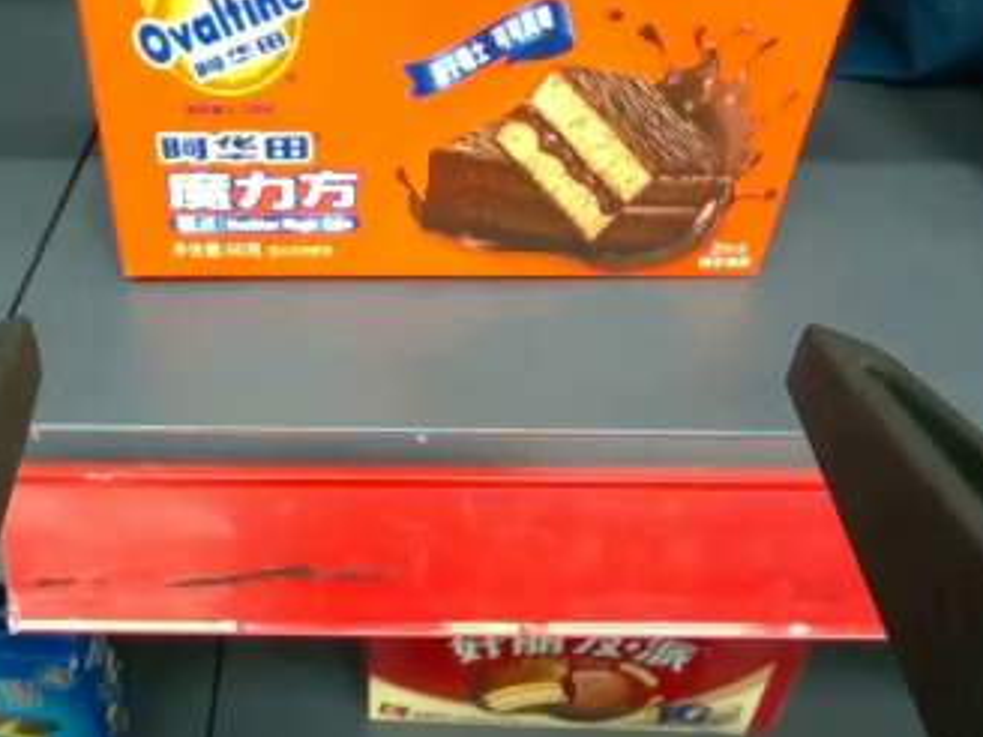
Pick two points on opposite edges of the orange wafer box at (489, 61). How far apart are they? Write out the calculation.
Actual span ≈ 18.3 cm
Edges: (91, 61), (825, 61)
Span in the image = 825 − 91 = 734 px
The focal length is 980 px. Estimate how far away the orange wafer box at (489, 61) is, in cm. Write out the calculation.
Distance from the camera = focal length × actual span ÷ span in the image = 980 × 18.3 ÷ 734 = 24.4 cm
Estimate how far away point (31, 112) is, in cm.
35.0
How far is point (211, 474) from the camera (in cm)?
22.2
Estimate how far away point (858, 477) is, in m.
0.109
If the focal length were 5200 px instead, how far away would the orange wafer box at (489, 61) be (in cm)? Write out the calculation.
Distance from the camera = focal length × actual span ÷ span in the image = 5200 × 18.3 ÷ 734 = 129.6 cm
